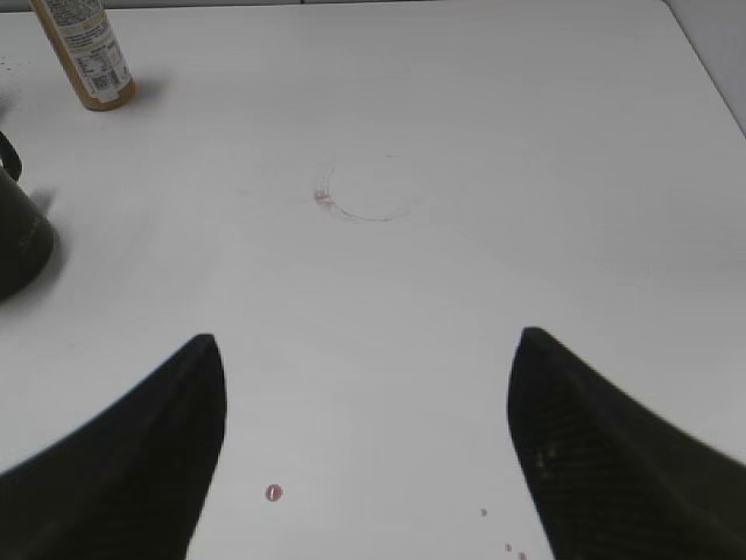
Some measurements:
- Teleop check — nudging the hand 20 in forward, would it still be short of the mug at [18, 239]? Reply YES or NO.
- NO
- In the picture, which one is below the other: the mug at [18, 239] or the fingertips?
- The fingertips
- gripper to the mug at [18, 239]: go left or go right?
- Left
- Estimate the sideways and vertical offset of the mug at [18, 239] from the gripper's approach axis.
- Left: 8.9 in / down: 2.8 in
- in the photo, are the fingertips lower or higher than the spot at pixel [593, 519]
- Higher
